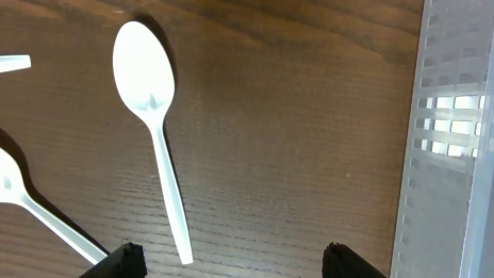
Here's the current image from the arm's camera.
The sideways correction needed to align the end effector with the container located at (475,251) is twelve centimetres right.
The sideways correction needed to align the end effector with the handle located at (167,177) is four centimetres left.
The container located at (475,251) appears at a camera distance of seventeen centimetres.
